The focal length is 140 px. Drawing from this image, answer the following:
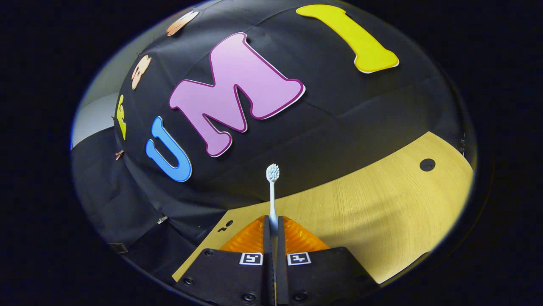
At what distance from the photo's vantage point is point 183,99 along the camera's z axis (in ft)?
1.10

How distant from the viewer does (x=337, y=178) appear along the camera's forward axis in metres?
0.43

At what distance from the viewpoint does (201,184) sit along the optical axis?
56.3cm

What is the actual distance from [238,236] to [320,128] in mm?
325

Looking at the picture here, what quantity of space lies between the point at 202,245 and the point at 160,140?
25.17 inches

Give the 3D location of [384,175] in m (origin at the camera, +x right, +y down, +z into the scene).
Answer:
(0.323, 0.060, 0.288)

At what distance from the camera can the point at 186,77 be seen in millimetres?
295

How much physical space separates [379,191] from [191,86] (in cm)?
62.8

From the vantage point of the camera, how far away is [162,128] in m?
0.41

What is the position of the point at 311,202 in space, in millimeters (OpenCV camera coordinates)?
(133, 175, 423)

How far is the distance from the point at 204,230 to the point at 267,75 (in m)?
1.08

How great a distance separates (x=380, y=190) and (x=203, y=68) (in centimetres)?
61.7

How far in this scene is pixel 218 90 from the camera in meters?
0.31

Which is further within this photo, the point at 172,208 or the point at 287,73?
the point at 172,208

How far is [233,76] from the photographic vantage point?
0.28 metres

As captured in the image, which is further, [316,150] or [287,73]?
[316,150]

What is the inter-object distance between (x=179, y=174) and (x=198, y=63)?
540mm

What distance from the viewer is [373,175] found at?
32.4cm

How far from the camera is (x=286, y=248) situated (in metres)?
0.08

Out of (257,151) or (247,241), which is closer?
(247,241)

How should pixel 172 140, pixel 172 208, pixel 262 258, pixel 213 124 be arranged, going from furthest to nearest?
pixel 172 208 → pixel 172 140 → pixel 213 124 → pixel 262 258

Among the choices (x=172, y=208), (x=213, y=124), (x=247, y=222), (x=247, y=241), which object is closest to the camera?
(x=247, y=241)

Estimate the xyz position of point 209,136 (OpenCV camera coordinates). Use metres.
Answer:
(-0.196, -0.072, 0.395)
